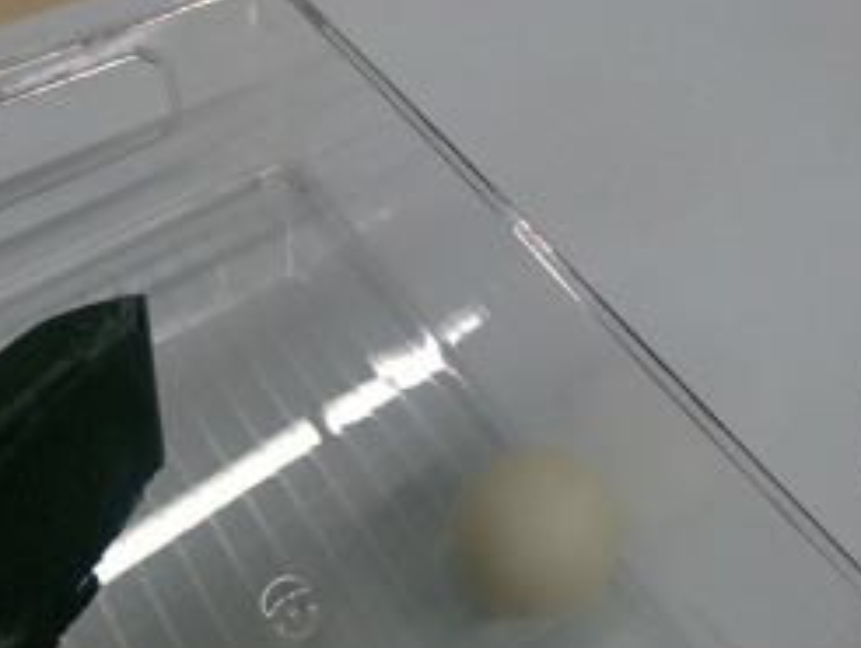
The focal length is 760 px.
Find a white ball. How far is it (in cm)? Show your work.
Pixel: (533, 516)
Opposite edges: (535, 450), (535, 618)
Span in the image = 618 - 450 = 168 px
Real span ≈ 4.5 cm
Distance = focal length × real span / span in the image = 760 × 4.5 / 168 = 20.4 cm
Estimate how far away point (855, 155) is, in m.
0.302
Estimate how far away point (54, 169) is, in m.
0.259
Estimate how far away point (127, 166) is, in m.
0.263
